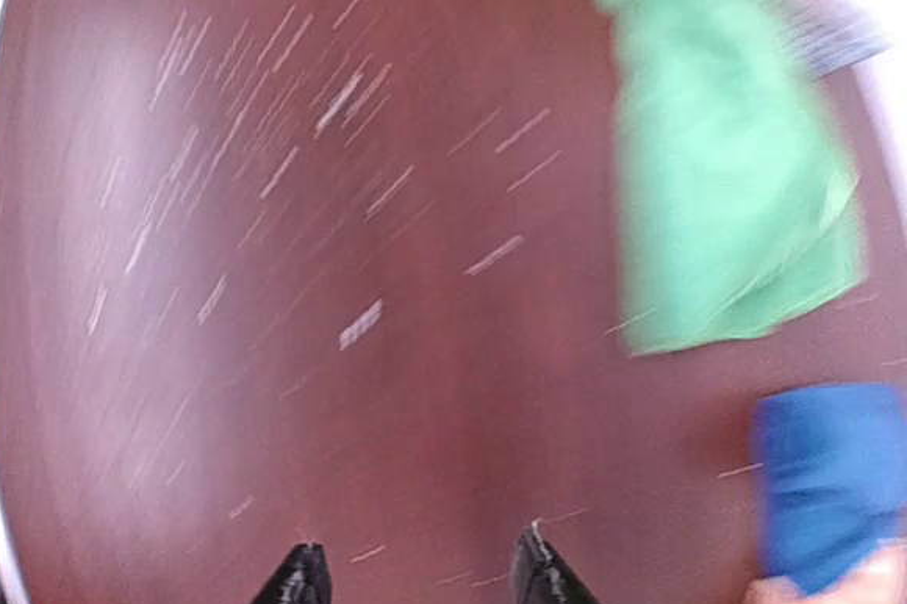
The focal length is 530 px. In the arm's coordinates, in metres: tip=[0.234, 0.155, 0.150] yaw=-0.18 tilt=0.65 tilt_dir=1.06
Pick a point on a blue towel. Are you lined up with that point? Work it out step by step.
Blue towel: pixel (832, 443)
Where the gripper would land, going straight down: (348, 469)
Error right in the image ≈ 0.242 m
Error up in the image ≈ -0.009 m (as if seen from straight overhead; perspective puts the point's pixel above the landing spot)
Image right, in the arm's axes = (cos(yaw), sin(yaw)) = (cos(-0.18), sin(-0.18)) = (0.984, -0.179)
Image up, in the arm's axes = (-sin(yaw), cos(yaw)) = (0.179, 0.984)
Move = error right * image right + error up * image up = 0.242 * (0.984, -0.179) + (-0.009) * (0.179, 0.984) = (0.237, -0.052) m
New position = tip + move = (0.234, 0.155) + (0.237, -0.052) = (0.471, 0.103) m
Distance to move = sqrt(0.237^2 + (-0.052)^2) = 0.243 m
Lined up (within 0.02 m)? 0.243 >= 0.02, so no
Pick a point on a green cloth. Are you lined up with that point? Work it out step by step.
Green cloth: pixel (699, 268)
Where the gripper would land, going straight down: (348, 469)
Error right in the image ≈ 0.190 m
Error up in the image ≈ 0.094 m
Image right, in the arm's axes = (cos(yaw), sin(yaw)) = (cos(-0.18), sin(-0.18)) = (0.984, -0.179)
Image up, in the arm's axes = (-sin(yaw), cos(yaw)) = (0.179, 0.984)
Move = error right * image right + error up * image up = 0.190 * (0.984, -0.179) + 0.094 * (0.179, 0.984) = (0.204, 0.058) m
New position = tip + move = (0.234, 0.155) + (0.204, 0.058) = (0.438, 0.213) m
Distance to move = sqrt(0.204^2 + 0.058^2) = 0.212 m
Lined up (within 0.02 m)? 0.212 >= 0.02, so no
